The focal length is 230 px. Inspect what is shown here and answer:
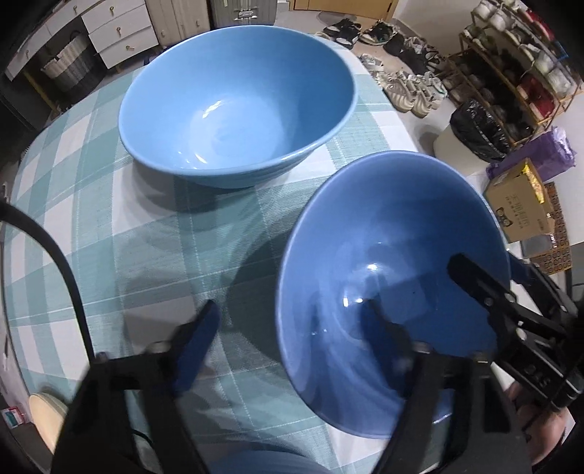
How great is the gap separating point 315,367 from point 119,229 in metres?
0.206

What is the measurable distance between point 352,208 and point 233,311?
118 mm

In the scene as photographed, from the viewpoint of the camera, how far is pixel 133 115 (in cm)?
10.8

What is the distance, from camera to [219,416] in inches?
5.82

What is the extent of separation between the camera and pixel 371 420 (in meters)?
0.090

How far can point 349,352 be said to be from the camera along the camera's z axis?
0.141 meters

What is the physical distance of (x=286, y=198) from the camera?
7.52 inches

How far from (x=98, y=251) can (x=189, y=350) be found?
0.598 feet

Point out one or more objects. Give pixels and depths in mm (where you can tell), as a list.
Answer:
- shoe rack (511, 73)
- teal checked cloth (145, 255): 170 mm
- cardboard box (518, 204)

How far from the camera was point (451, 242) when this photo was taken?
14.2cm

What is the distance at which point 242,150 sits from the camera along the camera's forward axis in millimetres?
191

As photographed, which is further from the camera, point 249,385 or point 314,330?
point 249,385

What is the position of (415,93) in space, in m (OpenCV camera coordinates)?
(0.534, -0.633, 0.683)

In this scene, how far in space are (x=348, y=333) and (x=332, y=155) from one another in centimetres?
16.0

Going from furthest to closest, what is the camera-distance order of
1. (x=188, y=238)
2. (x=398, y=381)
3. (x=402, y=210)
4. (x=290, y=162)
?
(x=188, y=238), (x=402, y=210), (x=290, y=162), (x=398, y=381)

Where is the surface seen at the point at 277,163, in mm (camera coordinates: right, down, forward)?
(-6, -37, 102)

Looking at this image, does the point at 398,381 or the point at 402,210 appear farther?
the point at 402,210

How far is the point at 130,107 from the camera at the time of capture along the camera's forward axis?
106mm
